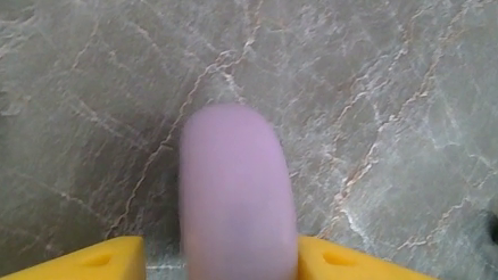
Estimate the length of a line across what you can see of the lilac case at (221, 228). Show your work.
True size ~ 1.9 cm
Edge pixels: (181, 231), (295, 224)
Apparent size = sqrt((295 - 181)**2 + (231 - 224)**2) = 114 px
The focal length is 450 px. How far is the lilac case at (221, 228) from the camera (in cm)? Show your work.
Depth = focal length * true size / apparent size = 450 * 1.9 / 114 = 7.5 cm
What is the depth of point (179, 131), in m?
0.118
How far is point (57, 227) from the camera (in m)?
0.101
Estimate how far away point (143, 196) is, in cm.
11.2
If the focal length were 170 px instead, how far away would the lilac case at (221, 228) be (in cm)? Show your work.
Depth = focal length * true size / apparent size = 170 * 1.9 / 114 = 2.8 cm
